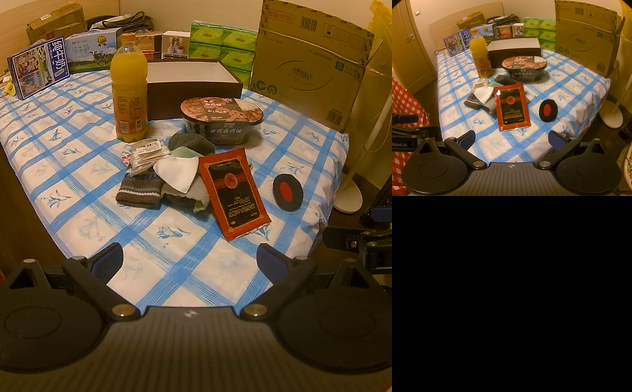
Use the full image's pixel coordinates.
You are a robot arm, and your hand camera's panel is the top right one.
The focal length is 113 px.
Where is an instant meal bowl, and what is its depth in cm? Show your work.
Pixel: (524, 67)
Opposite edges: (503, 68), (544, 69)
Size in pixels = sqrt((544 - 503)^2 + (69 - 68)^2) = 41 px
Physical size ≈ 18.2 cm
Distance = focal length * physical size / size in pixels = 113 * 18.2 / 41 = 50.2 cm
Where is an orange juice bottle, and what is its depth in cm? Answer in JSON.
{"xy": [480, 54], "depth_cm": 50.6}
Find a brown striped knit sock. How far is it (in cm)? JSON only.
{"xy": [472, 101], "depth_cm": 46.5}
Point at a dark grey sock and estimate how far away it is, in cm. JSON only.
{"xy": [505, 80], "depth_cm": 47.5}
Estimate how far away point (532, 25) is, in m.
0.688
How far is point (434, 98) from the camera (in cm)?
138.1
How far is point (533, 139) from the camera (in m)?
0.337
